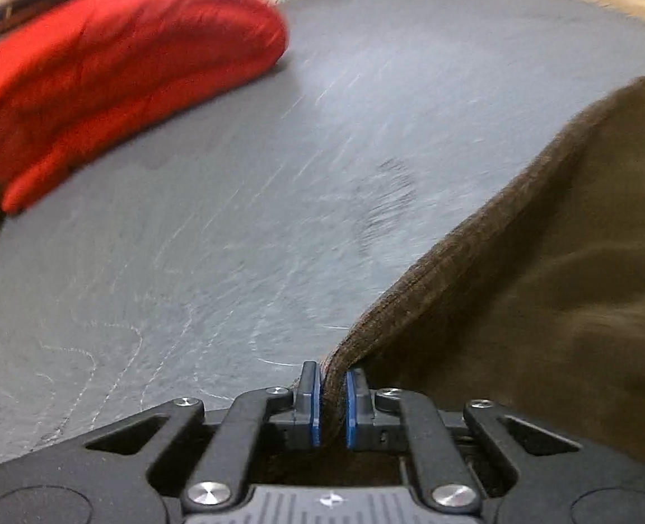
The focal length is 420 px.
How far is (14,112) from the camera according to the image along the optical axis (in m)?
0.482

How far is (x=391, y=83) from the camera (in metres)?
0.596

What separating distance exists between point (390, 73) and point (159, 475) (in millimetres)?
663

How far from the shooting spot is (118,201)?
53.8 cm

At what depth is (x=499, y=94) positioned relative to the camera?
0.529 m

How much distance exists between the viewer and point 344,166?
1.569ft

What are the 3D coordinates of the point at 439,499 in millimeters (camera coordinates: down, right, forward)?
(39, 19, 59)

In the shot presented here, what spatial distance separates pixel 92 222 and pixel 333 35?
59.1cm

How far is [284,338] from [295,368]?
31mm

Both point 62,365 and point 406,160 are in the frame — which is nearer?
point 62,365

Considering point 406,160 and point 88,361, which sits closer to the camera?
point 88,361

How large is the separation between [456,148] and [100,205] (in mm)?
486

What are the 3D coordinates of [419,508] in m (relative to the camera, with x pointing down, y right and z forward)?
(0.040, 0.015, 0.058)

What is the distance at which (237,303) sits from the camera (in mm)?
379

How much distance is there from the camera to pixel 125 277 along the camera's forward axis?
0.433 metres

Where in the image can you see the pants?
[599,262]

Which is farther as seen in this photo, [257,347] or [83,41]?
[83,41]

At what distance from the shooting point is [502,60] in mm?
601
